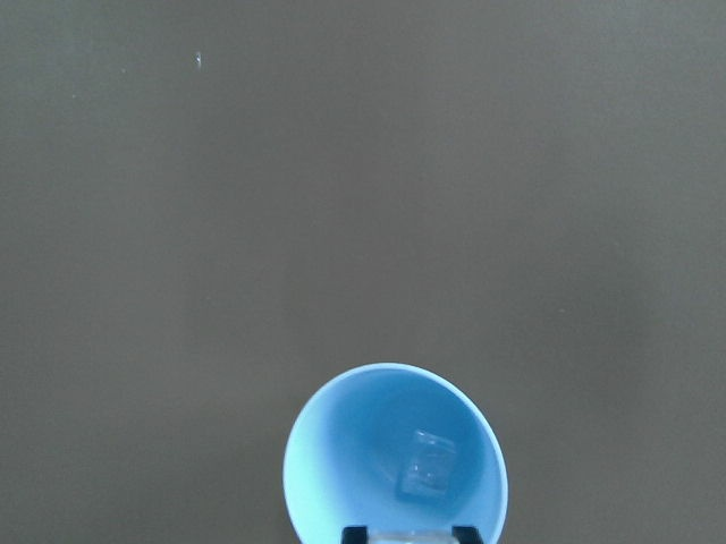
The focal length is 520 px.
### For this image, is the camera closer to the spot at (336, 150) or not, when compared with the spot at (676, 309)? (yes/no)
no

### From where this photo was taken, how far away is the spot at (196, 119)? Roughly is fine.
Around 308 millimetres.

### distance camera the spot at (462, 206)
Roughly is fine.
Close to 266 millimetres.

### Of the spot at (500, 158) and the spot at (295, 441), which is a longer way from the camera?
The spot at (500, 158) is deeper.

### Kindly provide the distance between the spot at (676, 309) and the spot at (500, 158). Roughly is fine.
Around 108 millimetres.

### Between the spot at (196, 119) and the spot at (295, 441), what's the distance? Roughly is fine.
About 205 millimetres, straight-line.

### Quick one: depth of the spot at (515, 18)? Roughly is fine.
272 millimetres, roughly.

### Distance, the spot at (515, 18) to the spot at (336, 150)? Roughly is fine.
About 115 millimetres apart.

